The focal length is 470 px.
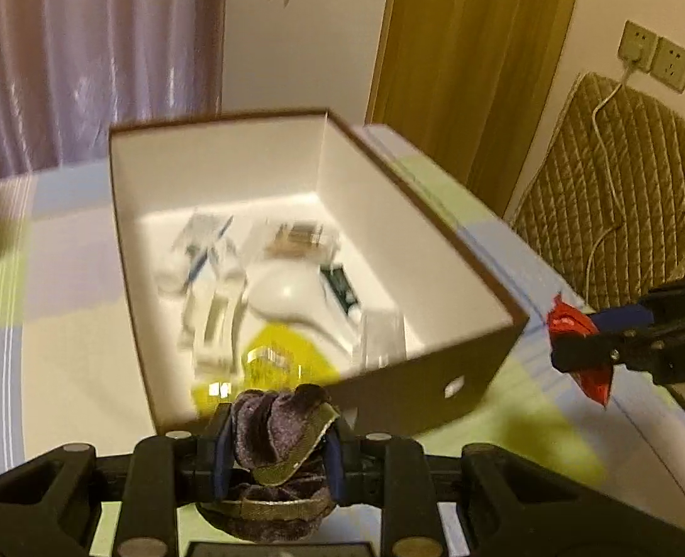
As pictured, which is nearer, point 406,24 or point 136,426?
point 136,426

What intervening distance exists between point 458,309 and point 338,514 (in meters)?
0.185

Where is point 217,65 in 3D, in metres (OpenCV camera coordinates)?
(-0.393, -0.712, 1.409)

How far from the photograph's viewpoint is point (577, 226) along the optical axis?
3.098ft

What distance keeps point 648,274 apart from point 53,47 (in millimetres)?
1620

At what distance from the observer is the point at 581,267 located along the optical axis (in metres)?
0.950

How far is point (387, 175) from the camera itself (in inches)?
17.20

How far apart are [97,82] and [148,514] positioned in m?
1.512

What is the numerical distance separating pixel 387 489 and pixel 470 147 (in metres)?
1.005

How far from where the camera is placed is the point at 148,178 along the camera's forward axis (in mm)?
477

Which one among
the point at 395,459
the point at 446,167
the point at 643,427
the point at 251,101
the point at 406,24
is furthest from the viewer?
the point at 251,101

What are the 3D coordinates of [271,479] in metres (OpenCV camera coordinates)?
(-0.017, 0.049, 0.107)

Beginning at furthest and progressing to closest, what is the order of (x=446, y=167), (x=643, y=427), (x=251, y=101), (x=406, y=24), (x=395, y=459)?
1. (x=251, y=101)
2. (x=446, y=167)
3. (x=406, y=24)
4. (x=643, y=427)
5. (x=395, y=459)

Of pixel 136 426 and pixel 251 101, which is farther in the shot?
pixel 251 101

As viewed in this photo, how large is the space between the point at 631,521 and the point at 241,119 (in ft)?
1.634

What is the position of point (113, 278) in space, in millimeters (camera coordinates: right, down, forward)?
(-226, -2, 427)

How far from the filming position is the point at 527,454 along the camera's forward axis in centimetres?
36.5

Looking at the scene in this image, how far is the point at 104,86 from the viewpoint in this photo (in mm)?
1246

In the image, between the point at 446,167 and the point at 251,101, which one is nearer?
the point at 446,167

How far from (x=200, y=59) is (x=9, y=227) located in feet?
3.680

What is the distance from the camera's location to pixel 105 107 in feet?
4.244

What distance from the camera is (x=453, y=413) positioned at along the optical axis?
1.184 feet

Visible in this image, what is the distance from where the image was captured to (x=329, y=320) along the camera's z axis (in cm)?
42.1
